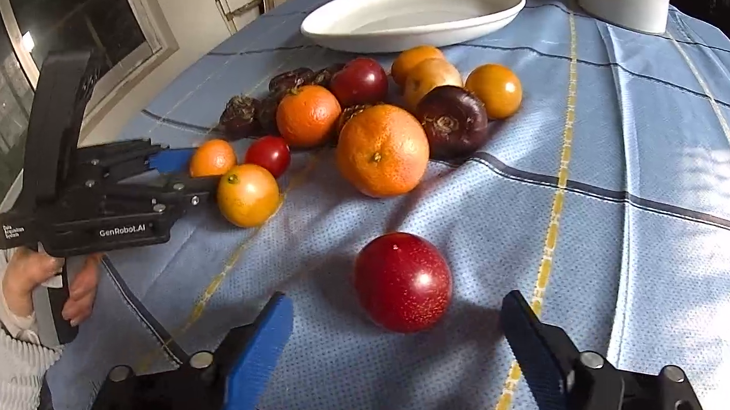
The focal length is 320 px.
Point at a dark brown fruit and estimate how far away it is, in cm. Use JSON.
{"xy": [452, 116], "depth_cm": 16.5}
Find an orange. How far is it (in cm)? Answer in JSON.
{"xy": [383, 144], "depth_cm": 14.5}
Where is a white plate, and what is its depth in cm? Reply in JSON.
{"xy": [435, 11], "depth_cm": 34.5}
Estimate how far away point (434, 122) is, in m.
0.168
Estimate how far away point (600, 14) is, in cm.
30.1
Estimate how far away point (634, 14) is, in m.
0.264
